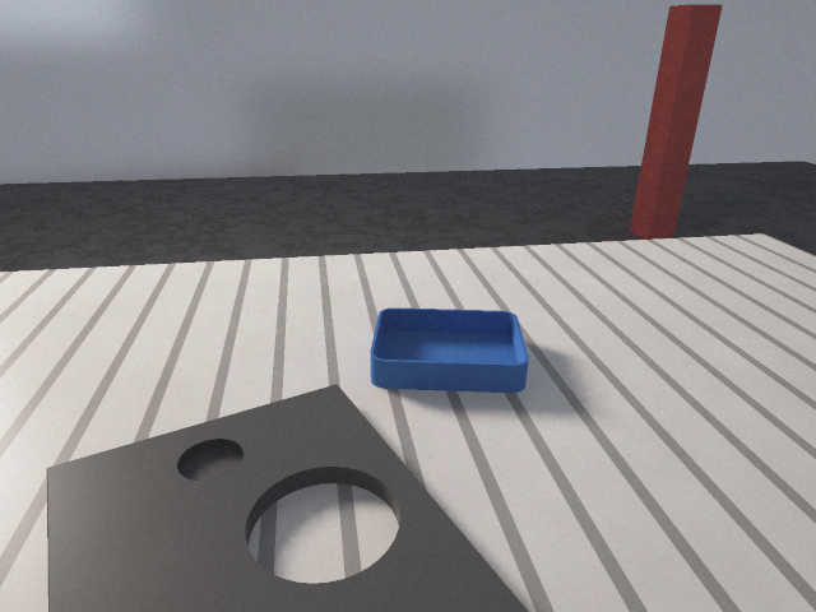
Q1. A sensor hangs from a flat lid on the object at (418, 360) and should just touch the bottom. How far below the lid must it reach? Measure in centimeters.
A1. 1.4

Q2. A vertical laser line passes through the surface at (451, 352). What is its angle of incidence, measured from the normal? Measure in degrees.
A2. 0

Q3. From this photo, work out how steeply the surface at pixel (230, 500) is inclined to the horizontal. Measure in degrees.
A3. 0

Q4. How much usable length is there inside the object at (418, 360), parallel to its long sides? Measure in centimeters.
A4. 7.3

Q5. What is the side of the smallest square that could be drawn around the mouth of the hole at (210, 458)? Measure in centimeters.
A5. 2.4

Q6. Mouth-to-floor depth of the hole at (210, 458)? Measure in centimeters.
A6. 0.5

